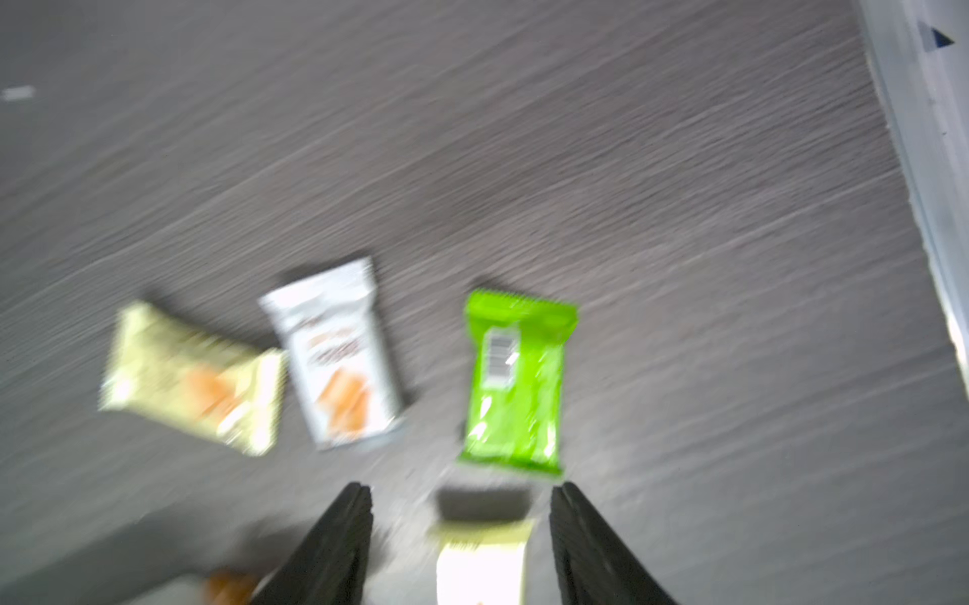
In 'from the camera, the white packet @ [321, 309] is on the ___ of the green packet @ [520, 328]', which option is incorrect, right or left? Answer: right
If someone pokes the left side of the green packet @ [520, 328] from the camera's perspective, does it slide closer or farther with respect to the white packet @ [321, 309]? Answer: farther
To centre the cream-yellow cookie packet @ [183, 376] in a zoomed-in view, which direction should the view window pan, right or left? Answer: left
